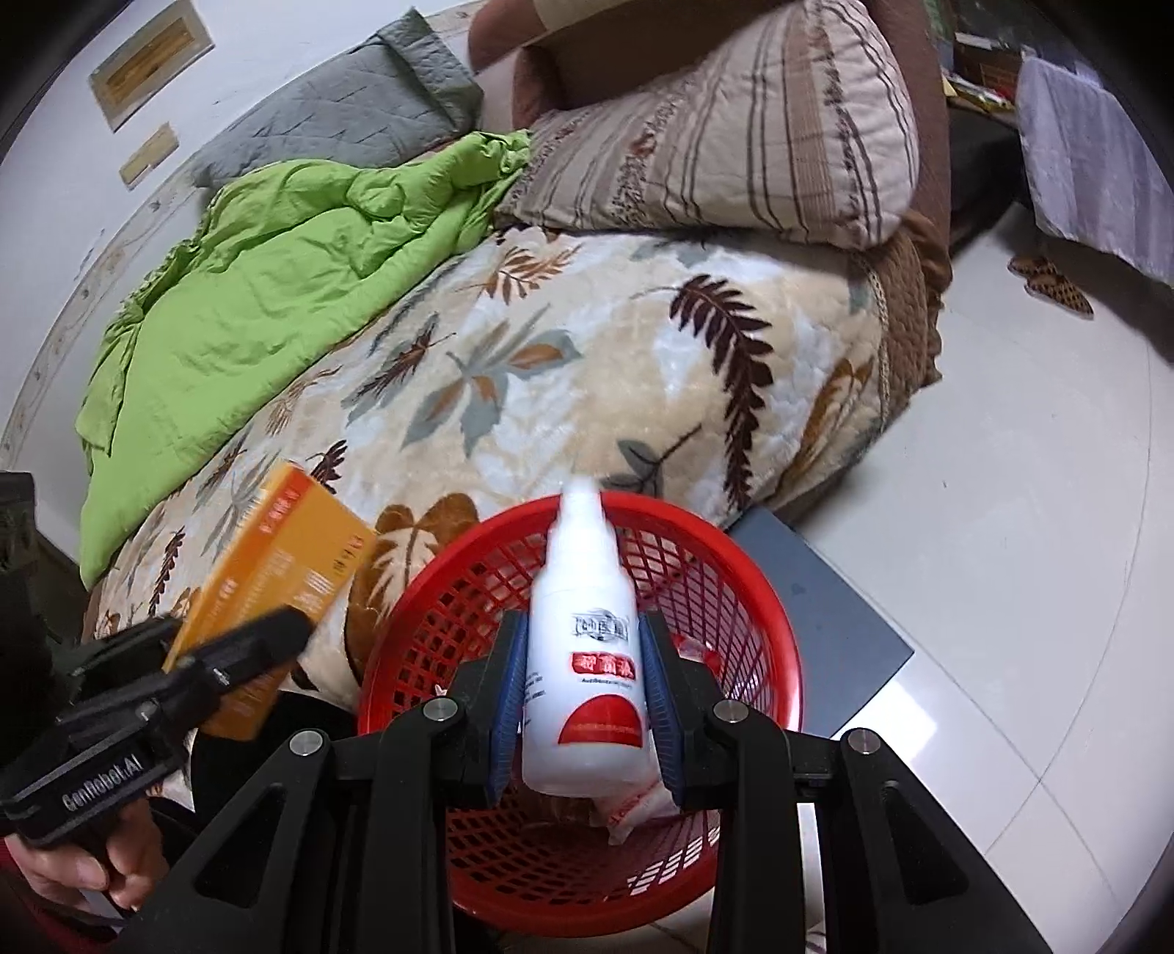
If a sensor reports each object's distance from the lens in meters, which reading would be higher, the crumpled white wrapper or the white plastic bottle at (584, 646)? Answer in JSON. -> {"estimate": "the crumpled white wrapper"}
With only the camera's flash lighting them and equally reflective surfaces, which should I tell someone will look dimmer, the crumpled white wrapper or the white plastic bottle at (584, 646)? Answer in JSON. -> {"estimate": "the crumpled white wrapper"}
